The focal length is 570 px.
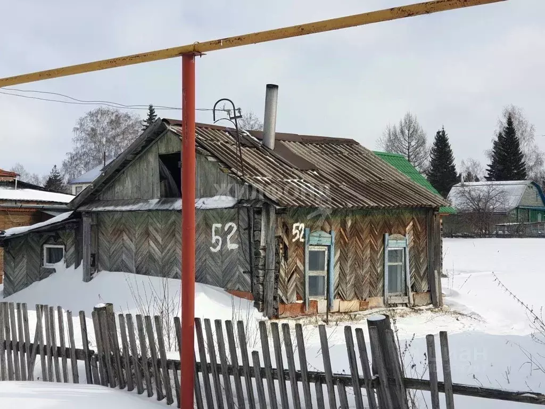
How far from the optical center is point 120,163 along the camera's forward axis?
14.8 meters

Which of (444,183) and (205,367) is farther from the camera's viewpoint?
(444,183)

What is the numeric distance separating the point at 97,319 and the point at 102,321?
0.36 ft

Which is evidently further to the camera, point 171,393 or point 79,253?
point 79,253

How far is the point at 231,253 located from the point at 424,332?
446 cm

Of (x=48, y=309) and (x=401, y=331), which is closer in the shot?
(x=48, y=309)

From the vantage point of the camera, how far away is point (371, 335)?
15.9ft

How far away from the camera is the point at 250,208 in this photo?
12367 mm

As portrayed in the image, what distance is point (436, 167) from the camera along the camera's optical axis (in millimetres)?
60250

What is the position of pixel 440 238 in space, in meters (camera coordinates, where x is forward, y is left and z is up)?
(15.90, -4.69, -0.96)

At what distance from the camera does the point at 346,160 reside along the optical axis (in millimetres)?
16953

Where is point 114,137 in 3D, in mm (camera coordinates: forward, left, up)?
(50062, 13879, 5921)

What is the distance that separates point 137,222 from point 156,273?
1.50 metres

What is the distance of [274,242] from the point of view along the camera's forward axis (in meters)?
12.2

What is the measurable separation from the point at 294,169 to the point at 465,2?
9912 millimetres

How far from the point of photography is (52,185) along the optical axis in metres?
64.4

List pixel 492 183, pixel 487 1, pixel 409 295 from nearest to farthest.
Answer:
pixel 487 1 → pixel 409 295 → pixel 492 183

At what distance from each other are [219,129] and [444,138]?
49.2 metres

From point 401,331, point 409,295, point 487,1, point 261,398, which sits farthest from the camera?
point 409,295

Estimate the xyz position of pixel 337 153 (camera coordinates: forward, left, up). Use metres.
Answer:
(17.25, -1.96, 1.54)

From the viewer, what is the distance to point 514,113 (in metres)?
67.4

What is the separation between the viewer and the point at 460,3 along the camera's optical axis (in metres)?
4.67

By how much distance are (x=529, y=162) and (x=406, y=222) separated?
60.9 metres
